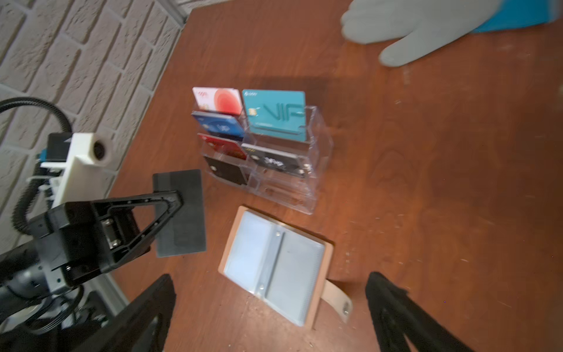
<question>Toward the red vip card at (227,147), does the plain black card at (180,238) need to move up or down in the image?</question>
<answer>up</answer>
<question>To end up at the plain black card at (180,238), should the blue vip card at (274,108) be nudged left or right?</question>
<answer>left</answer>
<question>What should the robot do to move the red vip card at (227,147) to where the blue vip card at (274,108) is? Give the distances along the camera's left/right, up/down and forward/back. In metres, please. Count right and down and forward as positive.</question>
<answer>[0.07, -0.04, -0.08]</answer>
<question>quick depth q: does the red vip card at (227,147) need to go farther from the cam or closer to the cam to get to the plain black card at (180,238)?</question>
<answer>closer</answer>
